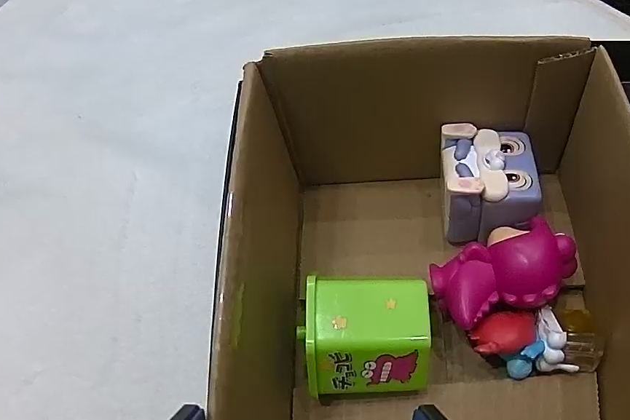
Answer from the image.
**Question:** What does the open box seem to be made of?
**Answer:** Brown cardboard

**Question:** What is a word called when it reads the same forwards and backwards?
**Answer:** A word that reads the same forwards and backwards is called a palindrome.

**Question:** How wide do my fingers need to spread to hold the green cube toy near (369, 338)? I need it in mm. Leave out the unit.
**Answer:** 49

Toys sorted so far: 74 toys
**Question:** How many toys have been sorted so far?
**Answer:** 74 toys

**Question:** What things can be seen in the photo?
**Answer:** There is an open box on a white surface, holding a green container, a block-shaped toy with a face, a magenta figure and some small red, blue and white toys.

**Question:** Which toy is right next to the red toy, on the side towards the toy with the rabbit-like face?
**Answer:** The magenta toy is right next to the red one.

